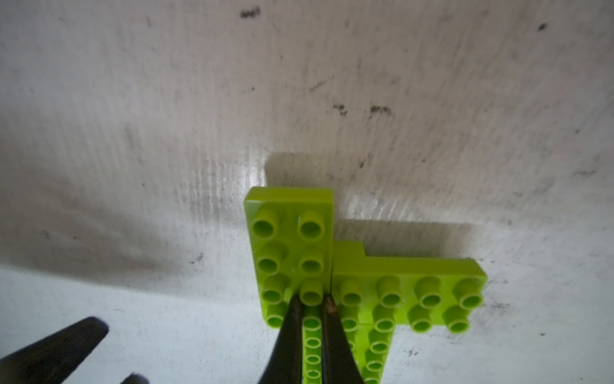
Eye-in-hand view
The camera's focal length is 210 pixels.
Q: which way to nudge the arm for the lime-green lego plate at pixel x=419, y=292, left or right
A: Right.
